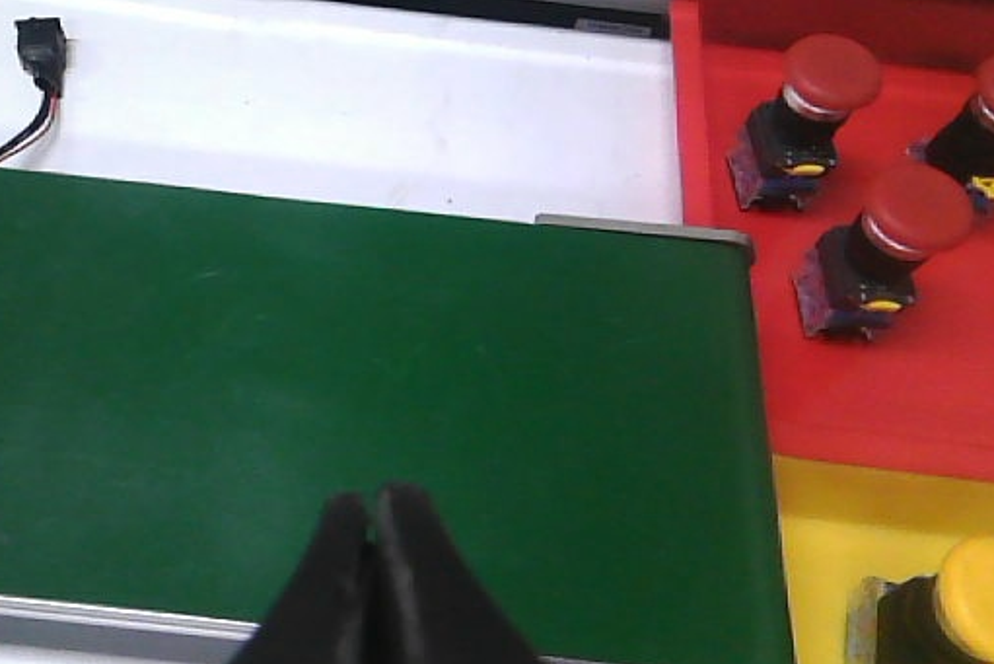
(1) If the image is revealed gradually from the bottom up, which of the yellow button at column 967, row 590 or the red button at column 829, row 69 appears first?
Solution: the yellow button
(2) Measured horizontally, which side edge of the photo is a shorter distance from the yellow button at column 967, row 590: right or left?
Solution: right
